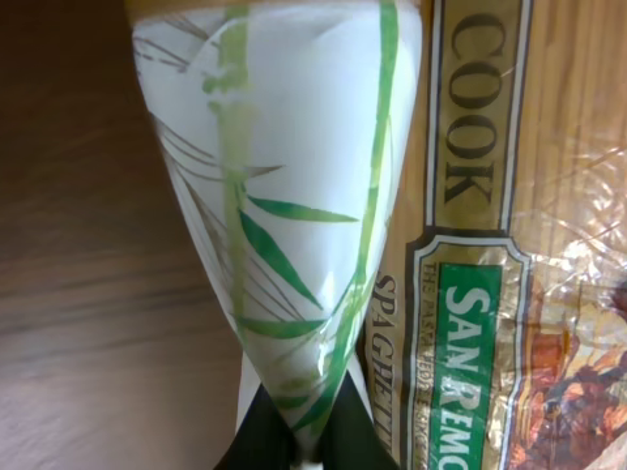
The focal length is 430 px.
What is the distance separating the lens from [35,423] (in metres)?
0.131

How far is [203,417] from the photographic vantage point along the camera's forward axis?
0.137 m

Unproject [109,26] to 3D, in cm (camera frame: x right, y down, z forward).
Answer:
(-4.9, -5.0, 10.1)

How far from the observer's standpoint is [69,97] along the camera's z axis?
0.343 feet

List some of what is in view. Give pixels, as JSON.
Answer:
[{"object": "spaghetti pack", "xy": [546, 261]}, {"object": "packet", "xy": [284, 196]}]

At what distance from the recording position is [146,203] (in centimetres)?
11.4

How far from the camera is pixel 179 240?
11.8 cm

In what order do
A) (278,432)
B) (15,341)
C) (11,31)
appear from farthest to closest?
(15,341) > (11,31) > (278,432)

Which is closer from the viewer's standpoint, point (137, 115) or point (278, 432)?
point (278, 432)

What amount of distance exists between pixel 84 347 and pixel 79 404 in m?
0.020

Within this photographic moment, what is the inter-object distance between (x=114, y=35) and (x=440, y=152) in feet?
0.269

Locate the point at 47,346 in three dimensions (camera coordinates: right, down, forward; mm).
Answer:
(-79, 33, 124)

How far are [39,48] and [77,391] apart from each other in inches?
3.83

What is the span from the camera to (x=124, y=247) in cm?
11.7

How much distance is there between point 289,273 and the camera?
6.3cm

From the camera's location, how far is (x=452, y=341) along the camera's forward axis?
87mm

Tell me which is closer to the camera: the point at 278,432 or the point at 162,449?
the point at 278,432
